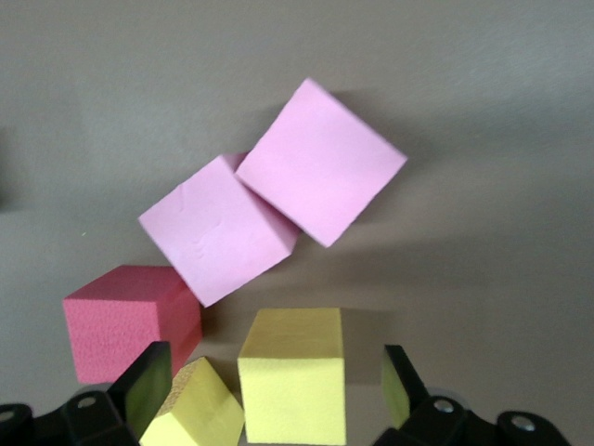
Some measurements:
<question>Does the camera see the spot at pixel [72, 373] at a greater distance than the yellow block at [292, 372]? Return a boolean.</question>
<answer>true</answer>
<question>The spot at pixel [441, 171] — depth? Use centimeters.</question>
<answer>That's 23.1 centimeters.</answer>
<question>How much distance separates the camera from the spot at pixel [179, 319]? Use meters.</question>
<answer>Maybe 0.240 meters.</answer>
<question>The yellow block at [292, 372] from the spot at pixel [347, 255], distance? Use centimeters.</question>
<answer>Close to 8.6 centimeters.</answer>
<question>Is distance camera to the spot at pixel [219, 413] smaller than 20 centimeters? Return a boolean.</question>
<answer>false</answer>
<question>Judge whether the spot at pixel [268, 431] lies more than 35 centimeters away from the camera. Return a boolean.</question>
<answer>false</answer>
